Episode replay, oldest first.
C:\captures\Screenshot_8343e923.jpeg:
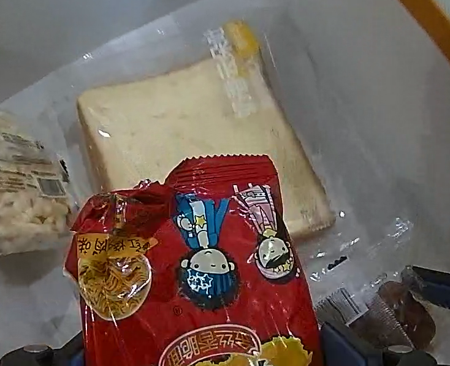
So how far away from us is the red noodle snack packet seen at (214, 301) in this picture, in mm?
124 millimetres

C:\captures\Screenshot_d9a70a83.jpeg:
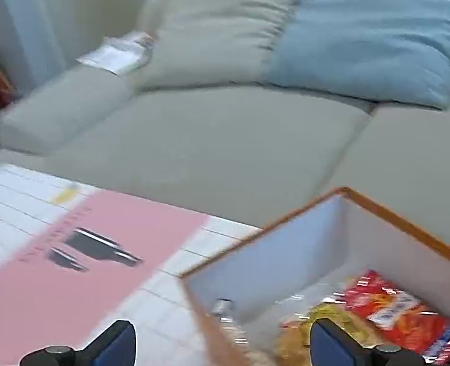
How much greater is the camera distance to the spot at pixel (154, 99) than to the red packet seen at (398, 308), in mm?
763 millimetres

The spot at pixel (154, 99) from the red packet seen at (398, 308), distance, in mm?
909 millimetres

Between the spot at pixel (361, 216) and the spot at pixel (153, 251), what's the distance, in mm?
316 millimetres

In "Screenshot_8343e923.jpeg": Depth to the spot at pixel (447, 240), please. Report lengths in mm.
218 millimetres

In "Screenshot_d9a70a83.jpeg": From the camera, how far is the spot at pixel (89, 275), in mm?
643 millimetres

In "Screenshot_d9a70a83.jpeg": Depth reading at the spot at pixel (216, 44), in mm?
1133 millimetres

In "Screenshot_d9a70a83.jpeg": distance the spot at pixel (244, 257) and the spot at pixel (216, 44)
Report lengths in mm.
803 millimetres

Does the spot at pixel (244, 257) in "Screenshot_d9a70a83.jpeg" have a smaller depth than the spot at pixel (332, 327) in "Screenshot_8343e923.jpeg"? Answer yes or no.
no

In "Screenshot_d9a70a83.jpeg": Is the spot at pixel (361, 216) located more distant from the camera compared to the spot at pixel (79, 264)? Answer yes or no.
no

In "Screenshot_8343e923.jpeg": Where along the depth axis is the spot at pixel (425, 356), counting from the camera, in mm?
91 millimetres

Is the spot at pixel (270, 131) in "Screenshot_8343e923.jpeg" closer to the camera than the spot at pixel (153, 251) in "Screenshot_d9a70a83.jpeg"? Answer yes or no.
yes

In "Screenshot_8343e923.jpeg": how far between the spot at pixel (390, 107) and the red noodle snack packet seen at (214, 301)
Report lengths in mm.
145 millimetres

